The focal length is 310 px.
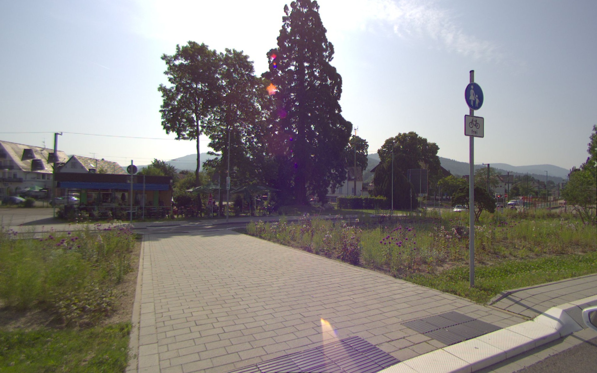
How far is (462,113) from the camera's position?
4.73 m

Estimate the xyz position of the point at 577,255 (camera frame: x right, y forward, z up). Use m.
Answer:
(7.14, 7.91, -1.66)

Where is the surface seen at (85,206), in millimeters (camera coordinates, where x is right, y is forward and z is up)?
(-17669, 25197, -1371)

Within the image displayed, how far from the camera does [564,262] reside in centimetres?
716

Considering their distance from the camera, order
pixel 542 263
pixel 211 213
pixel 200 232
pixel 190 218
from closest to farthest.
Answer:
1. pixel 542 263
2. pixel 200 232
3. pixel 190 218
4. pixel 211 213

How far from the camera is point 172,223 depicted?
63.8 feet

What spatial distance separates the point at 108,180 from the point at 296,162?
22.7m

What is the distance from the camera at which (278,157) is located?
41.6 metres

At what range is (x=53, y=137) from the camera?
142 ft

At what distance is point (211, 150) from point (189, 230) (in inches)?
771

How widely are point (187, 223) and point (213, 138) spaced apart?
35.7 feet

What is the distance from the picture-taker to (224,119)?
2776 centimetres

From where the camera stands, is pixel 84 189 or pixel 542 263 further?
pixel 84 189

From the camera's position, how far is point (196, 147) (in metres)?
31.9

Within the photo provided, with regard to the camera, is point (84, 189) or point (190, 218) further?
point (84, 189)

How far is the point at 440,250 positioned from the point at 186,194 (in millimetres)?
29408

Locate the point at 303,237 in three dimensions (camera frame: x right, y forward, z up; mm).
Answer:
(93, 9193, -1418)

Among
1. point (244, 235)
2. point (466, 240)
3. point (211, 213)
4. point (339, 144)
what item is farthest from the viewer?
point (339, 144)

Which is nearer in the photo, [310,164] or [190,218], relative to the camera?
[190,218]

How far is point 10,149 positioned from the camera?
79345mm

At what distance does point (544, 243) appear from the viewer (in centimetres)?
918

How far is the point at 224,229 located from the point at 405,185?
38.5 m

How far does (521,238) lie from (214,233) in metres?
11.7
